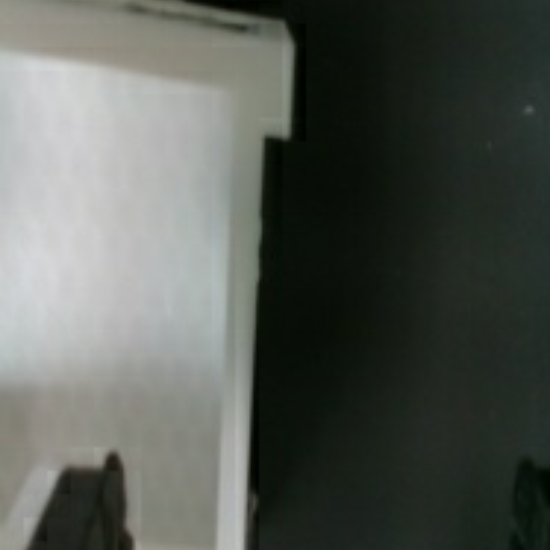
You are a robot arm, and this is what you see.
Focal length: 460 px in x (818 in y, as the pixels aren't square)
closer one? the spot at pixel [204, 75] / the spot at pixel [263, 460]
Answer: The spot at pixel [204, 75]
